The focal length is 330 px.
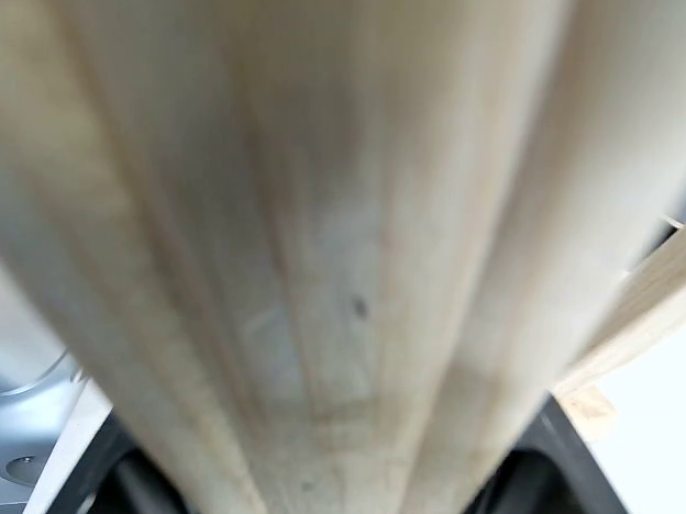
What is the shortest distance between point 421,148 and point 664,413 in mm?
321

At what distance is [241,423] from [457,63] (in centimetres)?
6.1

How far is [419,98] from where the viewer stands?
0.155 feet

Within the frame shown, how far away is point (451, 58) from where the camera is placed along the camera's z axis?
1.87 inches

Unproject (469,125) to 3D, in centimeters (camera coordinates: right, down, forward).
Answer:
(1.8, -1.8, 4.8)

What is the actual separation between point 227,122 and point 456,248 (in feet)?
0.121

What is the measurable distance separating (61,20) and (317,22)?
3.6 centimetres

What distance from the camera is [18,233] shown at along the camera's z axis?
47 millimetres

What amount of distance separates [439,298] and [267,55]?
0.134 ft

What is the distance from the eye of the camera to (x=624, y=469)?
0.662 feet

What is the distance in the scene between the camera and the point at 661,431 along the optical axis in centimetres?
22.5

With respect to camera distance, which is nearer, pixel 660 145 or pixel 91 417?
pixel 660 145

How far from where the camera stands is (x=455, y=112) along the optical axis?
0.156 ft

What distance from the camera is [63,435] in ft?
0.604

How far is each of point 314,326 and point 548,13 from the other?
55 mm

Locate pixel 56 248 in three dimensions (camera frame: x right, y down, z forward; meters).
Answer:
(-0.041, -0.001, 0.047)

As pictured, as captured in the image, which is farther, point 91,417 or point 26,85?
point 91,417

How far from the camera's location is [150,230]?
4.7 centimetres

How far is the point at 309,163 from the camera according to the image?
47 millimetres

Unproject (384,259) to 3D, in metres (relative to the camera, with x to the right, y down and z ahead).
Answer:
(0.006, 0.000, 0.047)

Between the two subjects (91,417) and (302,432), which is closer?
(302,432)
